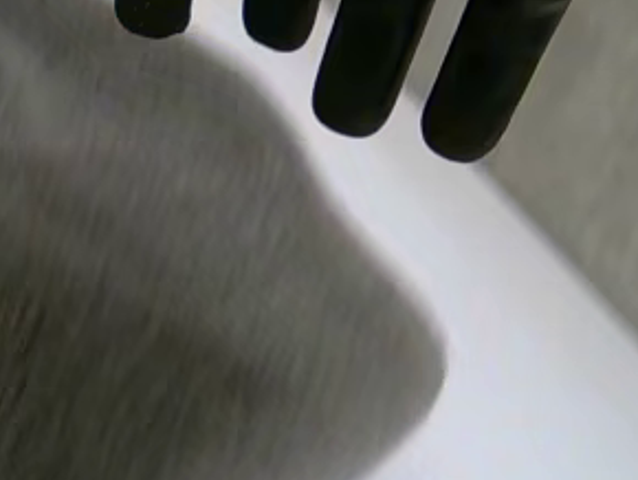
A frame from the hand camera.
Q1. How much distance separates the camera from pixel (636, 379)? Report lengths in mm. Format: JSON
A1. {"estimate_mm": 565}

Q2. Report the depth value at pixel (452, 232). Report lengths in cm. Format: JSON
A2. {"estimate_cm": 52.5}

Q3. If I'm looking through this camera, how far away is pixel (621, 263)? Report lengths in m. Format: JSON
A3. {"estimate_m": 0.636}

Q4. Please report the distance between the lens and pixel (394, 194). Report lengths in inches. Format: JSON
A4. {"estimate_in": 19.7}

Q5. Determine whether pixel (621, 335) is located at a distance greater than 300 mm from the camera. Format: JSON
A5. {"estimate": true}

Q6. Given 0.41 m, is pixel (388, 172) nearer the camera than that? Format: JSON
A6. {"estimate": false}

